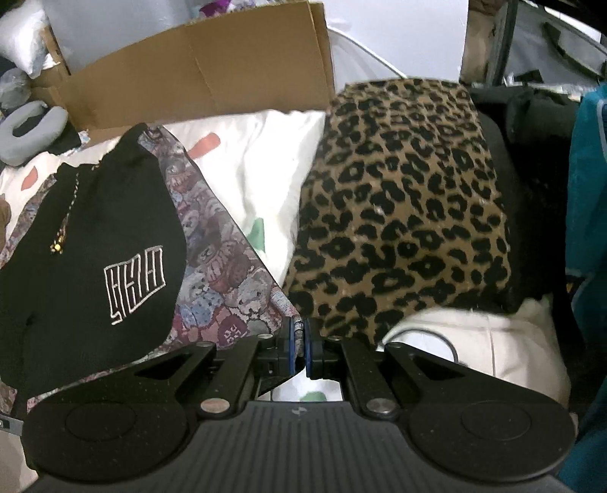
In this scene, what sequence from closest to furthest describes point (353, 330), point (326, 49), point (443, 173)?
point (353, 330), point (443, 173), point (326, 49)

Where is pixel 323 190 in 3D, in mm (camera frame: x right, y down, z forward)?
(21, -62, 252)

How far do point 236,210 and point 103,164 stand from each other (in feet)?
1.09

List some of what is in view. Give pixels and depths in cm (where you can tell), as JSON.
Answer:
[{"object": "cardboard sheet", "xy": [213, 80], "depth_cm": 43.9}, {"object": "leopard-print cushion", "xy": [410, 212], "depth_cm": 23.6}, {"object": "white outlined logo", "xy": [134, 280], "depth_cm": 29.2}, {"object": "teddy-bear print cloth", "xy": [220, 273]}]

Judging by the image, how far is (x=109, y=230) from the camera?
1.121 feet

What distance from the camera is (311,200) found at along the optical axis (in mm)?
260

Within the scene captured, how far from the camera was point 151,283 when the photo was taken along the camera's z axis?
0.29 metres

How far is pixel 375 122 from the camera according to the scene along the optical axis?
10.59 inches

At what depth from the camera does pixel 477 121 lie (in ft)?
0.92

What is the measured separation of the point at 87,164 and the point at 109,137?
21.3cm

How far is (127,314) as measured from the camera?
0.27 m

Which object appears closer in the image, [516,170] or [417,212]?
[417,212]

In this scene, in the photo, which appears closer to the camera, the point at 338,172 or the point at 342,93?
the point at 338,172

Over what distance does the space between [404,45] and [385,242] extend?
318 mm

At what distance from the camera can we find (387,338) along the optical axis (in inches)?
9.00

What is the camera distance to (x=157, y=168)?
39.3 centimetres

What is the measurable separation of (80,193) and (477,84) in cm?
86.5

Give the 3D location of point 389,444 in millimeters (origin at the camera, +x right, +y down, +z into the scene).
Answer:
(17, 35, 44)
